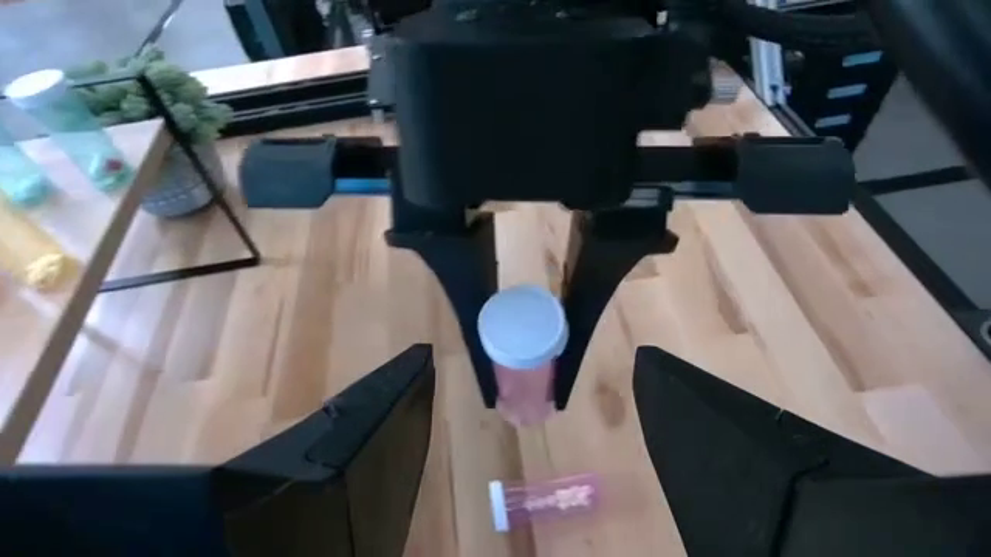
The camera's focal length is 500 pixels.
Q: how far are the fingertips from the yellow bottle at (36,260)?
10.8 inches, roughly.
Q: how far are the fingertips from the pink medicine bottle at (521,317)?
1.6 inches, roughly.
